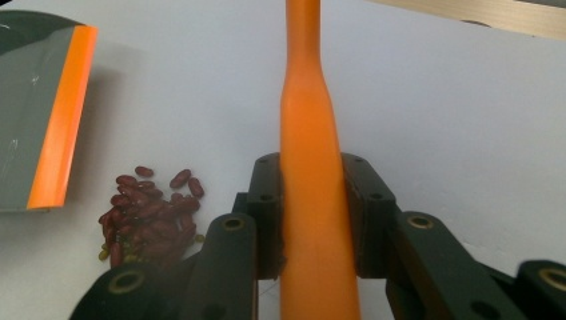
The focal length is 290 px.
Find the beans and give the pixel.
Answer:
(150,214)

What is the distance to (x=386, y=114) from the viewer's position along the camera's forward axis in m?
0.218

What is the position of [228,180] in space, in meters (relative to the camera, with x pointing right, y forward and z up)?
(-0.036, 0.196, -0.014)

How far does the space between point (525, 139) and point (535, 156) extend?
0.047ft

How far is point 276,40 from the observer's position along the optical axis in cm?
28.4

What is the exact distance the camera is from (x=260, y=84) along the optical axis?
0.249 m

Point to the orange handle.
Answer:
[310, 194]

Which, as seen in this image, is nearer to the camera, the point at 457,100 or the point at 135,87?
the point at 457,100

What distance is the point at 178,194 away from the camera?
189 mm

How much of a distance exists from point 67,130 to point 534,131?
1.027 feet

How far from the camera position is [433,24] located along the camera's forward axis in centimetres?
27.6

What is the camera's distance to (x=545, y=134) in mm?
196

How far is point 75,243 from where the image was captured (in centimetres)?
17.9

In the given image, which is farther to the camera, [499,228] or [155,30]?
[155,30]

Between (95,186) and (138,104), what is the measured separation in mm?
81

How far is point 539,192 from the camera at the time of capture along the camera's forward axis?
17.3 centimetres

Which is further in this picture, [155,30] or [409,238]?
[155,30]

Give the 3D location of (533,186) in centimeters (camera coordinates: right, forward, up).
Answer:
(15.3, 17.6, -1.6)

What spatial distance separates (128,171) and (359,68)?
202 millimetres
